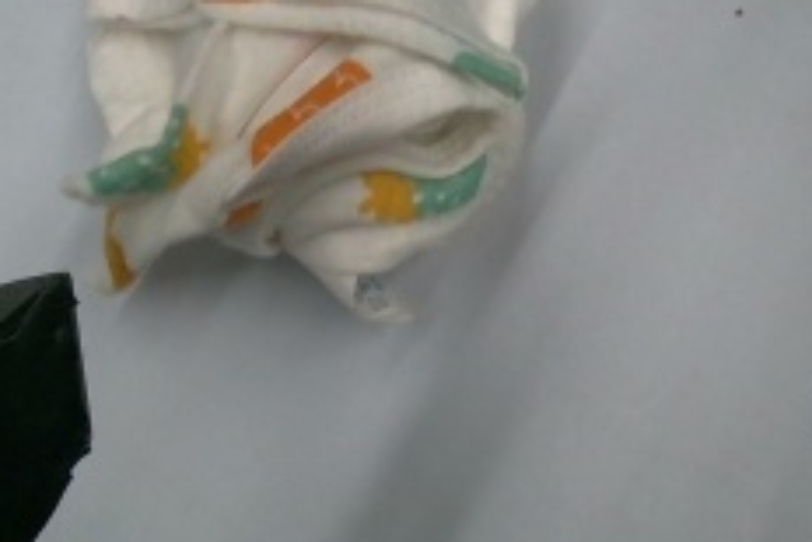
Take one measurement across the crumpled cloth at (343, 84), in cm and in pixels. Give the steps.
Actual size ≈ 8.6 cm
Edges: (90, 60), (522, 102)
Size in pixels = √((522 − 90)² + (102 − 60)²) = 434 px
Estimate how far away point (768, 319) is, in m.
0.178
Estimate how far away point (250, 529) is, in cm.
17.0
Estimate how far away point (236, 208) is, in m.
0.136
